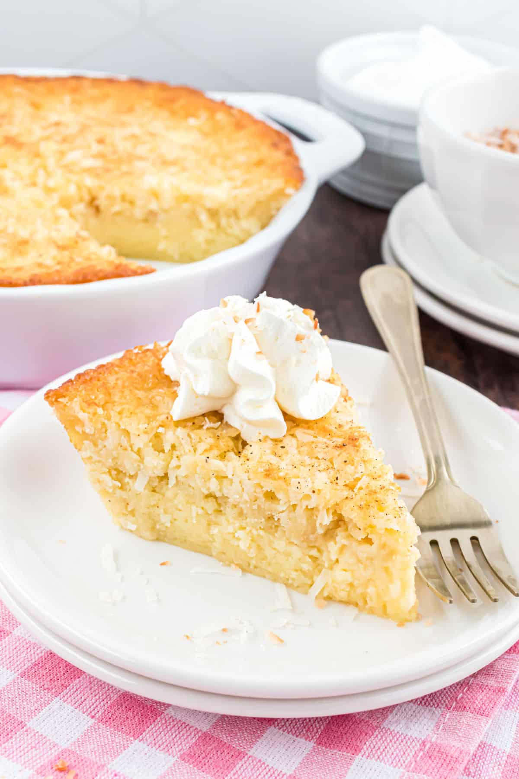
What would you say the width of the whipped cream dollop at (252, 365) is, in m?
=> 0.049
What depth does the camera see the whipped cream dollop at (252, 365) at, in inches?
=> 15.0
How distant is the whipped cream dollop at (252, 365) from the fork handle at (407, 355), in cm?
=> 8.2
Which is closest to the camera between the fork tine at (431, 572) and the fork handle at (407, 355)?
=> fork tine
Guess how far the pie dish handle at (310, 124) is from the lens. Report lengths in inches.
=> 22.0
